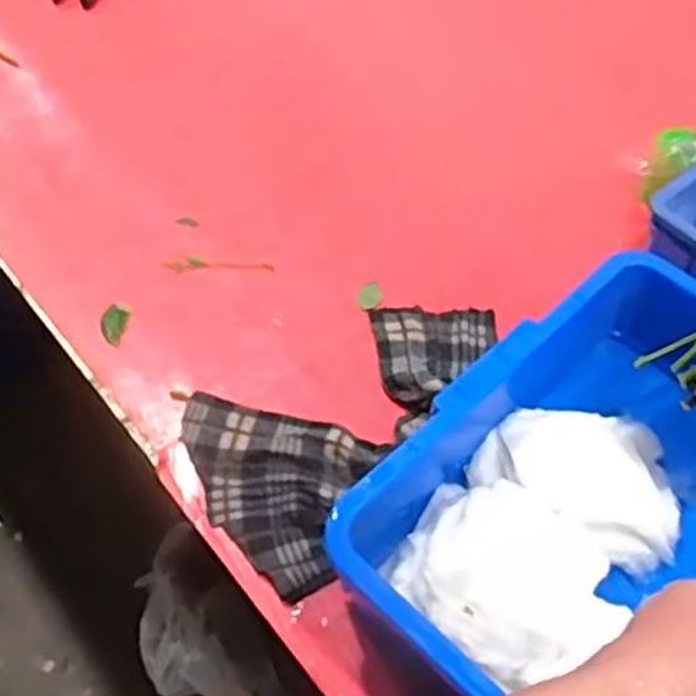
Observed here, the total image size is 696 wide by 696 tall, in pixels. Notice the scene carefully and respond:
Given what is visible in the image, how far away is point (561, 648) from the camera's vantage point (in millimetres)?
600

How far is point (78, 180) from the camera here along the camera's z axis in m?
1.007

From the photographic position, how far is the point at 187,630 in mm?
954

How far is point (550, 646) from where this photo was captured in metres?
0.602

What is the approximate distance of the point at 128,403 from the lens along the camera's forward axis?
0.810 m

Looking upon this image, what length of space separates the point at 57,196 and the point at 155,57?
12.11 inches

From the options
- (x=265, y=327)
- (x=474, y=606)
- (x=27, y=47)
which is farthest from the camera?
(x=27, y=47)

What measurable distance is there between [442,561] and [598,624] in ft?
0.385

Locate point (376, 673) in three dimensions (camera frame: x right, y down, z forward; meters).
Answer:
(0.023, 0.245, 0.681)

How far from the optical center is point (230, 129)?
1.098m

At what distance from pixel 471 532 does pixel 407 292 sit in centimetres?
33.4

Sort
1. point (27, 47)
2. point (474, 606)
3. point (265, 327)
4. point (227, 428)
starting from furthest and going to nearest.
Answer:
point (27, 47), point (265, 327), point (227, 428), point (474, 606)

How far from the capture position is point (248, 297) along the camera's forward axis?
0.904 m

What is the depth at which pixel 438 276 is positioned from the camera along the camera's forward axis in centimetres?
94.0

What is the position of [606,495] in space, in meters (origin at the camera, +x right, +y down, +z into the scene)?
(0.210, 0.117, 0.708)

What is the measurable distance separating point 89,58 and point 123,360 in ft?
1.712

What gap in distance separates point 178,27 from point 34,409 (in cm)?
79.6

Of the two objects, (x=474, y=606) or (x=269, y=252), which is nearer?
(x=474, y=606)

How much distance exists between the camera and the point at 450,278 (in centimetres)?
93.8

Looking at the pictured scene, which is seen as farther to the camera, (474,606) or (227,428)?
(227,428)

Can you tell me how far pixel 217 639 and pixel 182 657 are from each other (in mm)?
45

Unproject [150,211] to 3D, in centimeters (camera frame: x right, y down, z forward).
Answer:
(-22.4, -15.8, 98.0)
